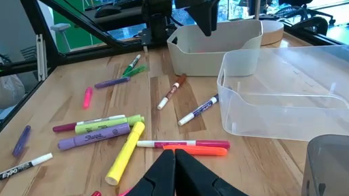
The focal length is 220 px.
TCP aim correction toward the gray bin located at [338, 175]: Right: 14.1cm and down: 5.0cm.
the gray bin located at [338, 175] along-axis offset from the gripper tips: 5.7cm.
